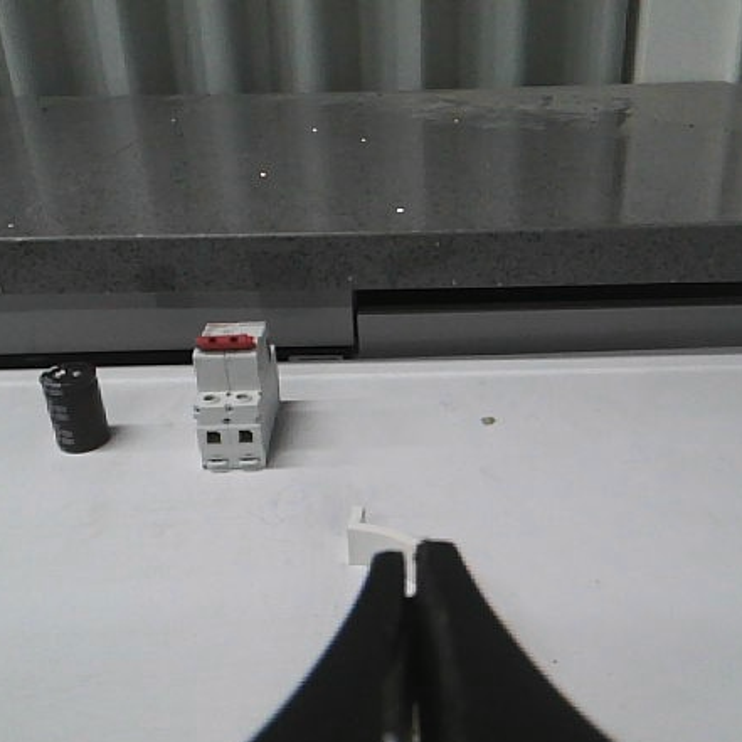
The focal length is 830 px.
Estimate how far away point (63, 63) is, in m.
1.004
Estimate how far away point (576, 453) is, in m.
0.477
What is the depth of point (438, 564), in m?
0.107
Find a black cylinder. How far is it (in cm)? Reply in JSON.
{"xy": [69, 386], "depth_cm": 46.9}
